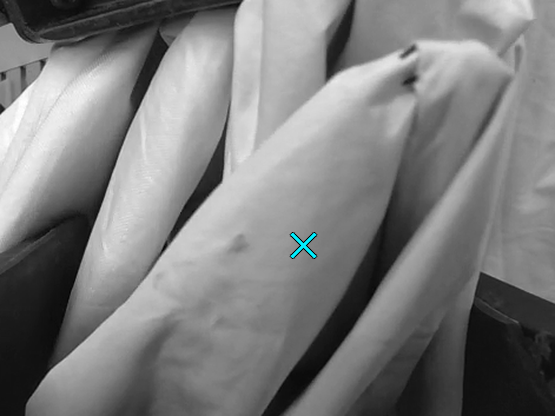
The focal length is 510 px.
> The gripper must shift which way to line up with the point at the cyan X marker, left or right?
right
